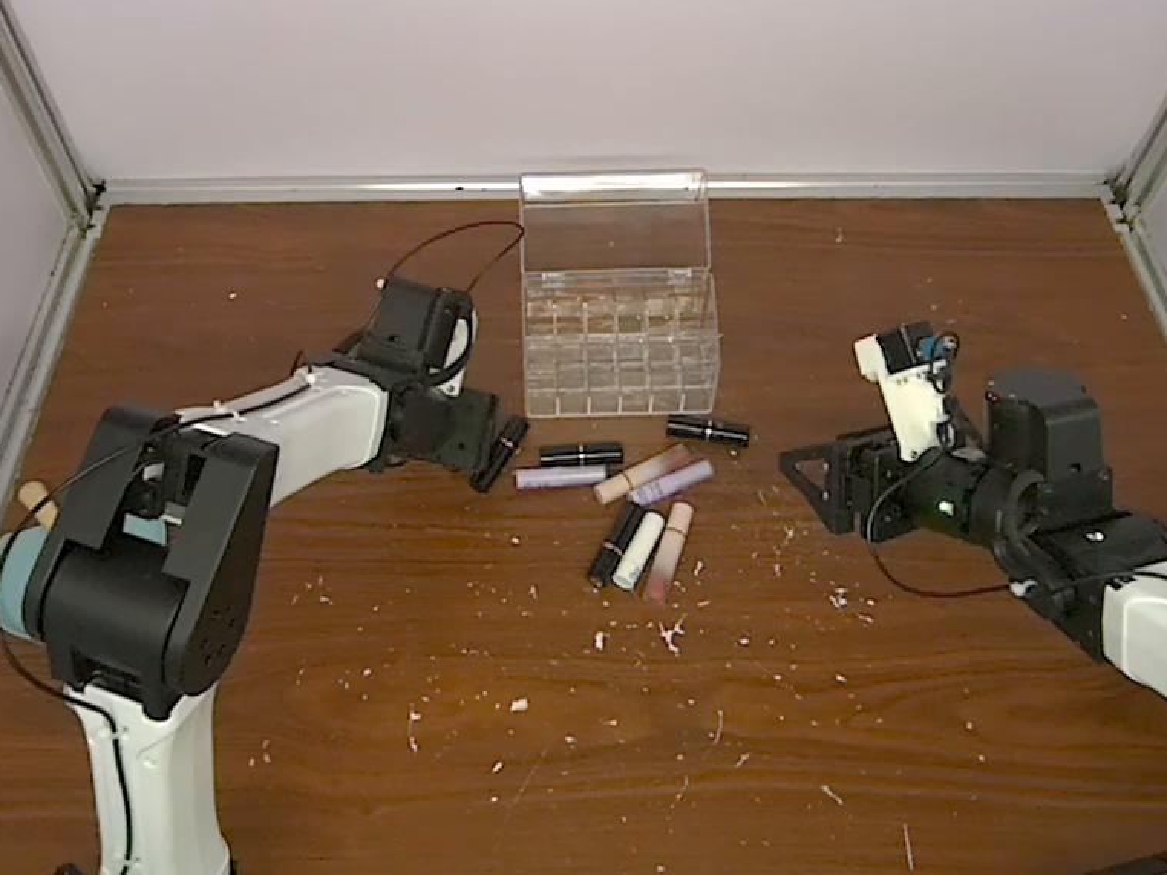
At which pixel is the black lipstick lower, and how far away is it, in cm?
(627, 515), 97.0 cm
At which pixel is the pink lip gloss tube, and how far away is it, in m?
(673, 546), 0.945 m
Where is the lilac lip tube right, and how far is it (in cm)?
(689, 475), 99.3 cm
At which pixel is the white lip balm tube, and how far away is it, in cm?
(643, 535), 95.4 cm
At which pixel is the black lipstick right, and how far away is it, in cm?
(680, 423), 103.2 cm
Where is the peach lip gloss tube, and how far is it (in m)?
(613, 488), 0.982 m
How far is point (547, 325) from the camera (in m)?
1.06
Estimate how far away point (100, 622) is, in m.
0.53
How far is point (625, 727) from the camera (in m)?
0.86
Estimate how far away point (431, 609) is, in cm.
93.0
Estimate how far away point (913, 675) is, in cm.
89.5
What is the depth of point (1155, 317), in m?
1.16
